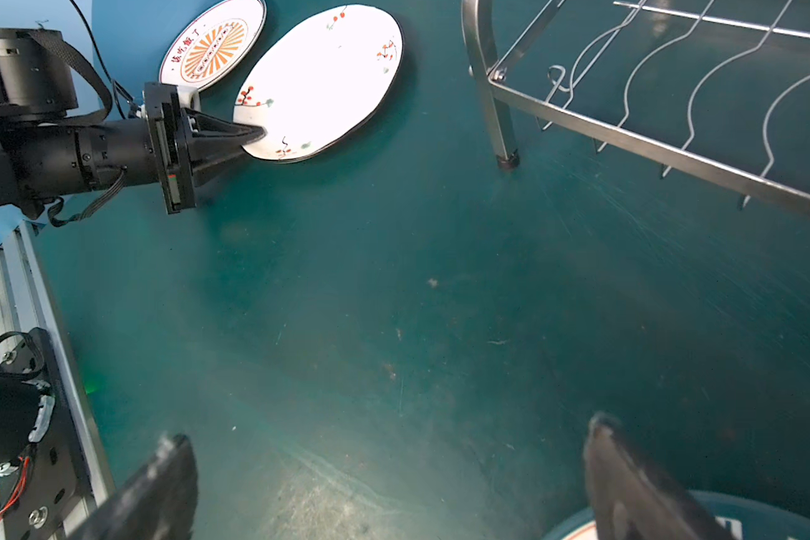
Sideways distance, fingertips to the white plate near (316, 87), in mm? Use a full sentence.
The left-right offset of the white plate near (316, 87) with respect to the end effector is 68mm to the left.

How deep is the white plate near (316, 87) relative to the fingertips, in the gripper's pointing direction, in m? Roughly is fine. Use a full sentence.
Along the gripper's pointing direction, the white plate near (316, 87) lies ahead of the fingertips by 0.39m.

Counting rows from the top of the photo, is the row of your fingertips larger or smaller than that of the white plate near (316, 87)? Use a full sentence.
The row number is larger for the fingertips.

